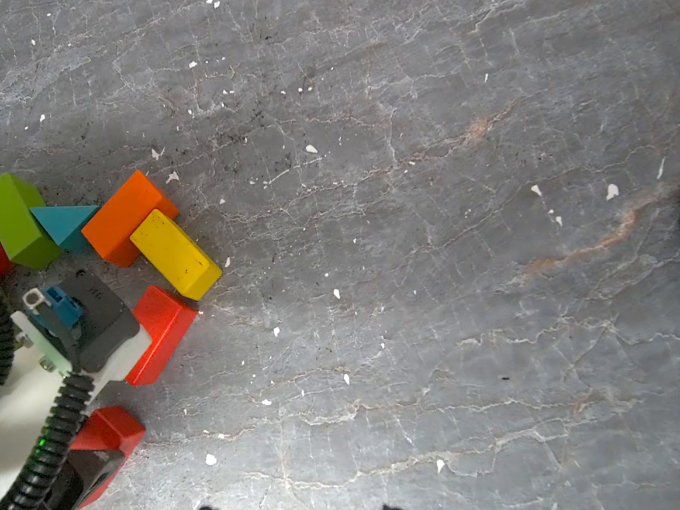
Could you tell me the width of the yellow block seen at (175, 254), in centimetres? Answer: 3 centimetres
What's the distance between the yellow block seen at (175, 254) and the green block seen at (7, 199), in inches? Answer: 6 inches
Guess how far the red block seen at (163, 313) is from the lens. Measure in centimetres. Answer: 27 centimetres
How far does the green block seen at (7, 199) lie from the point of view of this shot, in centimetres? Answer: 30 centimetres
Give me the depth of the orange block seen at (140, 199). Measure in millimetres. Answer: 281 millimetres
